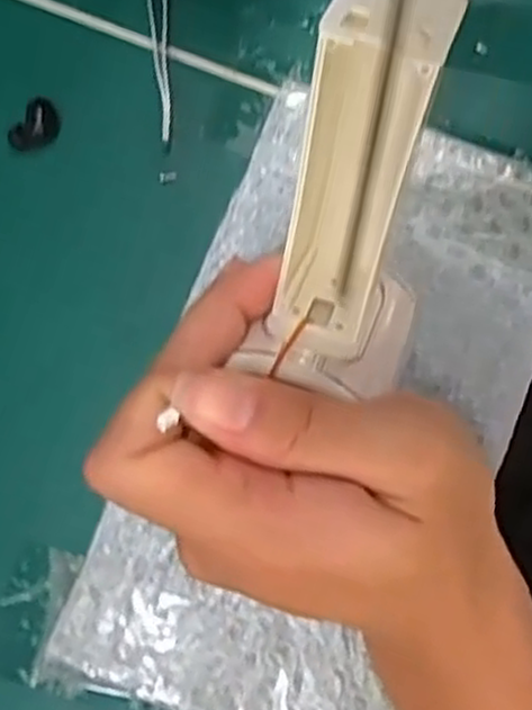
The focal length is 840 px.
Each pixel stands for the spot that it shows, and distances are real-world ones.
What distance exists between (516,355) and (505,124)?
0.293ft

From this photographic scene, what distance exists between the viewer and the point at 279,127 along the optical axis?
31.7 centimetres

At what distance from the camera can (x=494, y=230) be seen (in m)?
0.310

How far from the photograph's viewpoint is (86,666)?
296 millimetres

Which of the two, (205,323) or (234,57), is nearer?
(205,323)

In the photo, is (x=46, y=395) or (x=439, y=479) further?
(x=46, y=395)

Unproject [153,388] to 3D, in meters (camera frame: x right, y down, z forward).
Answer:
(-0.028, 0.008, 0.211)

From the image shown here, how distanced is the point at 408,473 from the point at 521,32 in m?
0.200

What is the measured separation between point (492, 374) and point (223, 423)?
13.2 cm

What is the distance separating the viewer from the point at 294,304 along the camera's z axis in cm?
24.2

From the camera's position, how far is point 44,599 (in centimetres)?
30.2

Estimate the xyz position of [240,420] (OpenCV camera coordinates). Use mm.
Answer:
(-6, 16, 209)

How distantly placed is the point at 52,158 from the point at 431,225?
0.488 ft

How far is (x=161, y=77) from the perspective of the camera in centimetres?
32.1

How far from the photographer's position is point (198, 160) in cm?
32.1

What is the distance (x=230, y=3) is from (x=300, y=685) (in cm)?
25.2

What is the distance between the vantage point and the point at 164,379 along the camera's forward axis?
0.700 ft

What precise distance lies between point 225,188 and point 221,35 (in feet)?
0.201

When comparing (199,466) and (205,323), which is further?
(205,323)

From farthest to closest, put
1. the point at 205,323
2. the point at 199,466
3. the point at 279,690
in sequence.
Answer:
the point at 279,690, the point at 205,323, the point at 199,466

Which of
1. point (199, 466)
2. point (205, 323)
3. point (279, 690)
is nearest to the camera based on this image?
point (199, 466)

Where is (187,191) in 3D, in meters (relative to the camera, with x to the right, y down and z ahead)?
(-0.030, -0.063, 0.321)

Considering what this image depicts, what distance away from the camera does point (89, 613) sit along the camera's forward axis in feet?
0.976
